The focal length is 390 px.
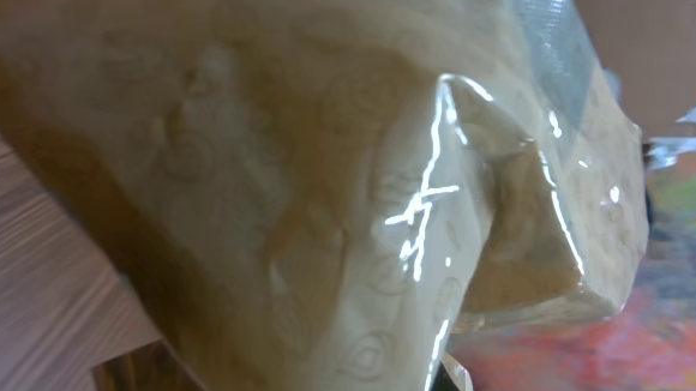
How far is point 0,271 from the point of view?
25.5 centimetres

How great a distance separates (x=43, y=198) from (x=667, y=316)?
183.6 cm

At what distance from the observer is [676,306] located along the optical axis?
138.2cm

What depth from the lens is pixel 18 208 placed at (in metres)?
0.262

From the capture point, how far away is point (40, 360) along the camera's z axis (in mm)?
280

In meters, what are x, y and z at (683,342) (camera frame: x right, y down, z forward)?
(1.215, 0.533, 1.373)

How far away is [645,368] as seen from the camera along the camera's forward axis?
142.4 centimetres

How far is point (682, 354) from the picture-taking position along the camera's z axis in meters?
1.375

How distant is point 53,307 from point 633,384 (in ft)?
6.048

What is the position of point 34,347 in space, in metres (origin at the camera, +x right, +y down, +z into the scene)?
(-0.217, 0.105, 0.276)

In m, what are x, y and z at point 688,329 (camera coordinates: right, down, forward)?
(1.228, 0.483, 1.366)

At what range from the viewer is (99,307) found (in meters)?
0.320

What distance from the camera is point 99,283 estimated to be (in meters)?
0.320

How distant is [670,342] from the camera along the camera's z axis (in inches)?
54.74

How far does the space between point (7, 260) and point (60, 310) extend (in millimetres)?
54
